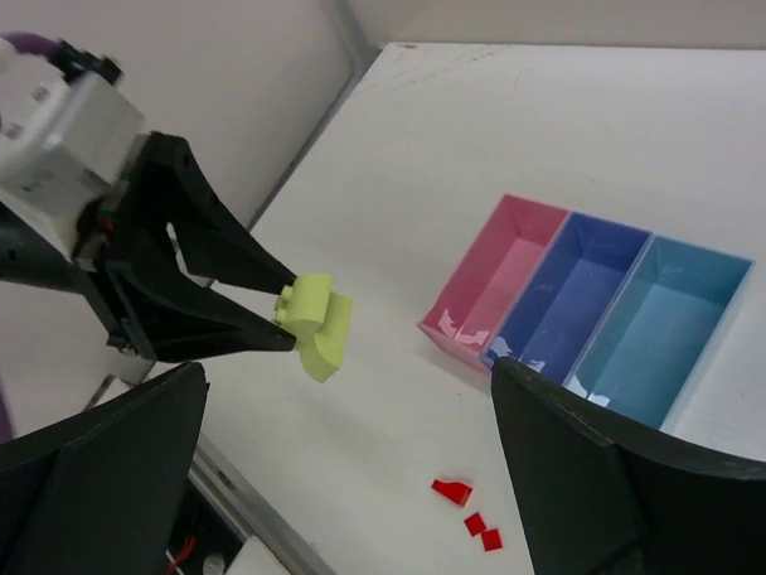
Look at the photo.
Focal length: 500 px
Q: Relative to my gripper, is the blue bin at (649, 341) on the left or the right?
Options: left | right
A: right
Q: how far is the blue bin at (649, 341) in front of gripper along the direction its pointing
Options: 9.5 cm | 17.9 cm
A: 17.9 cm
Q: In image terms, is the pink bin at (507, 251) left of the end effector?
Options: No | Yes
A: No
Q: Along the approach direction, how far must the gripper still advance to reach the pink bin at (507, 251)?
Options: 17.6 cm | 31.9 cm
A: 31.9 cm
